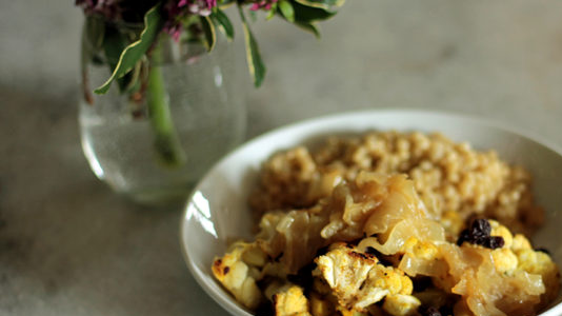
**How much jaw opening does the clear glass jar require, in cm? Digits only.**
10.6

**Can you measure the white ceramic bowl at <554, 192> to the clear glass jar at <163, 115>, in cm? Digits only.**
22.4

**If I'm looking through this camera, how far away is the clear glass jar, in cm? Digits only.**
57.0

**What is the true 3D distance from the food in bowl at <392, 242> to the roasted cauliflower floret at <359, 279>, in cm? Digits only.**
2.5

